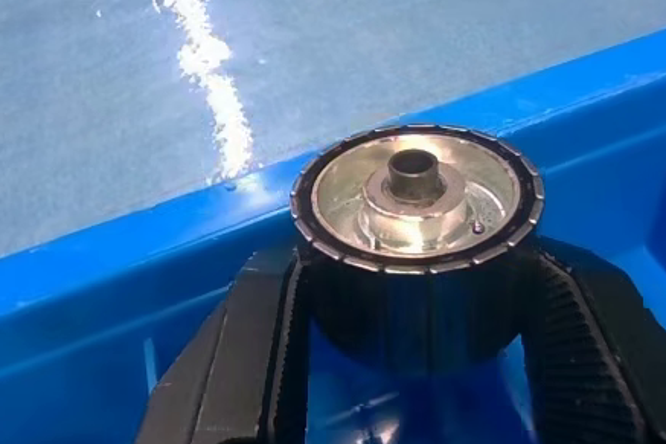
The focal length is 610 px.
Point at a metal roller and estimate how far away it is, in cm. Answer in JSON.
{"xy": [416, 217], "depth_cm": 8.5}
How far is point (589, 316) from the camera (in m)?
0.07
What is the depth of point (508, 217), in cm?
8.7
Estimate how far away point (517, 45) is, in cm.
24.5
